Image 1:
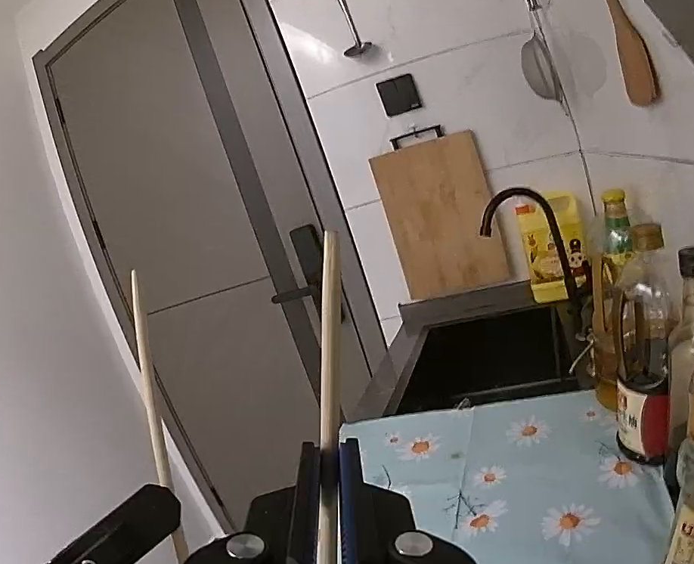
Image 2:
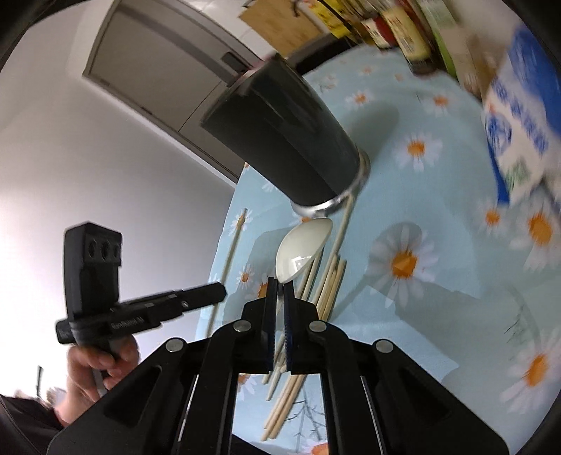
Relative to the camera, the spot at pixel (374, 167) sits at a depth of 22.4 cm.
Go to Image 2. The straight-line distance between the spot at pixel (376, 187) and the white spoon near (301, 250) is 14.3 cm.
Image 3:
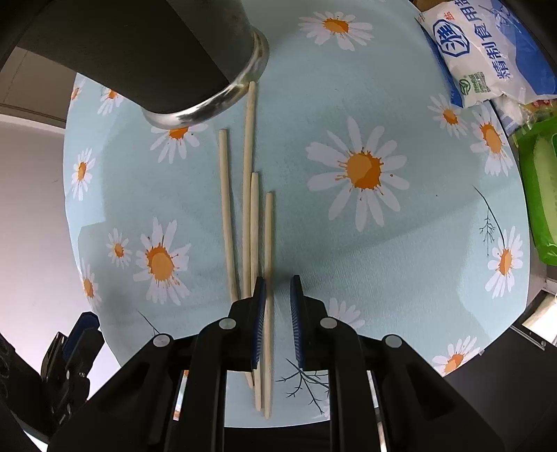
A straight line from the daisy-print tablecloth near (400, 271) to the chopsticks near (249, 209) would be 10.3 cm long.
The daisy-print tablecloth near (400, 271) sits 11.6 cm from the camera.
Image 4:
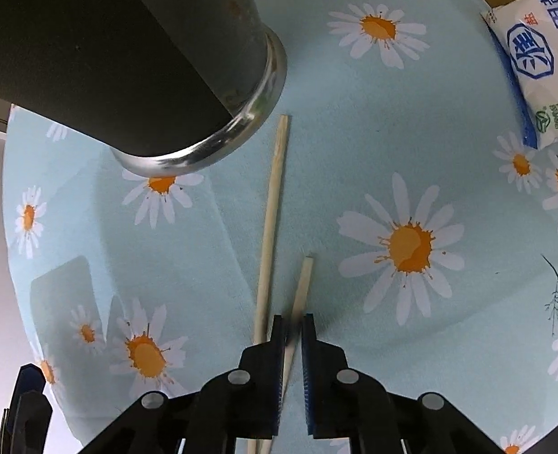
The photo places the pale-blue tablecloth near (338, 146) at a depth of 12.7 cm.
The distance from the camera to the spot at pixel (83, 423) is 14.2 cm.
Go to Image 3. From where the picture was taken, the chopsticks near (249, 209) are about 12.9 cm away.
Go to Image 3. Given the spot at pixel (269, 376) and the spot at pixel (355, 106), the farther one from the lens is the spot at pixel (269, 376).
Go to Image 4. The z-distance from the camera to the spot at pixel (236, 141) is 13.2 cm.
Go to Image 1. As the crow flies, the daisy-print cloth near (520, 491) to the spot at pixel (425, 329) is 63.5 cm.
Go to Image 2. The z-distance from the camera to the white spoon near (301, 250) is 11.9 cm.
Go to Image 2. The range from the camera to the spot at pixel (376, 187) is 21.1 cm.
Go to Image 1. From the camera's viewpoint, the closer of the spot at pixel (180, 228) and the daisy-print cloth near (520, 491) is the daisy-print cloth near (520, 491).
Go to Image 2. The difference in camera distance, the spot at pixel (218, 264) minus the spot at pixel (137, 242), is -81.5 cm.
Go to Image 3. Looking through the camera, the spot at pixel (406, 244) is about 11.5 cm away.
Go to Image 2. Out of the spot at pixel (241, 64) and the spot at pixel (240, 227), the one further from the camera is the spot at pixel (241, 64).
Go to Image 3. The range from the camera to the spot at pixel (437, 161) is 10.7 cm.
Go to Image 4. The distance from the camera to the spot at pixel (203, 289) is 13.2 cm.
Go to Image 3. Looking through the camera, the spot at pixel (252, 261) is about 13.0 cm away.
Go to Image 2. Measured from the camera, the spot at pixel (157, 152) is 137.6 cm away.
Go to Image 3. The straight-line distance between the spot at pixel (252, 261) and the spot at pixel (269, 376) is 9.2 cm.
